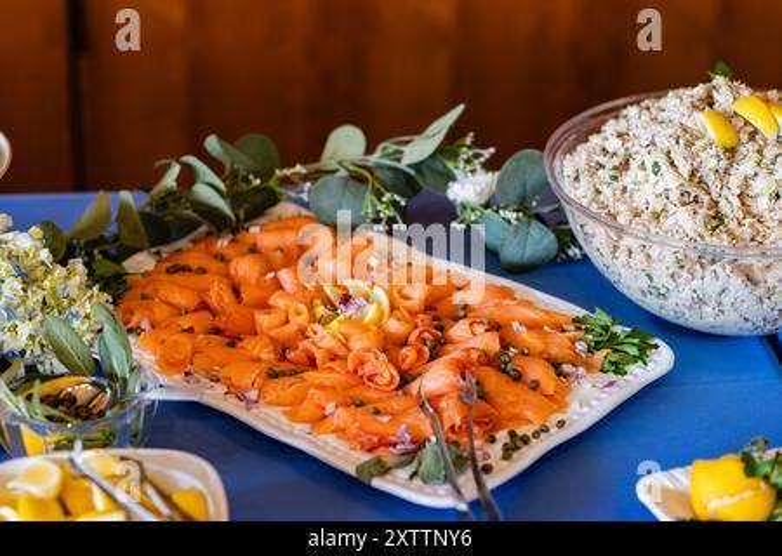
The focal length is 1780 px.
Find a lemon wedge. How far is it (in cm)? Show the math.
Position in the image: (728, 492)
Edges: (690, 478), (772, 508)
Size in the image = √((772 − 690)² + (508 − 478)²) = 87 px
Real size ≈ 6.6 cm
Depth = focal length × real size / size in the image = 1780 × 6.6 / 87 = 135.0 cm
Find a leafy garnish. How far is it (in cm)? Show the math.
Position in the image: (417, 463)
Edges: (357, 469), (466, 459)
Size in the image = √((466 − 357)² + (469 − 459)²) = 109 px
Real size ≈ 8.8 cm
Depth = focal length × real size / size in the image = 1780 × 8.8 / 109 = 143.7 cm
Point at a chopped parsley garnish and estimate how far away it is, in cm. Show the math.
Position in the image: (616, 343)
Edges: (574, 318), (647, 362)
Size in the image = √((647 − 574)² + (362 − 318)²) = 85 px
Real size ≈ 7.7 cm
Depth = focal length × real size / size in the image = 1780 × 7.7 / 85 = 161.2 cm
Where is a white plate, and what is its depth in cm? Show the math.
Position in the image: (397, 480)
Edges: (141, 360), (668, 370)
Size in the image = √((668 − 141)² + (370 − 360)²) = 527 px
Real size ≈ 44.8 cm
Depth = focal length × real size / size in the image = 1780 × 44.8 / 527 = 151.3 cm
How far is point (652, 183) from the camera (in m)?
1.621
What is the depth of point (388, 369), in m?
1.541
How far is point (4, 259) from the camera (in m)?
1.533
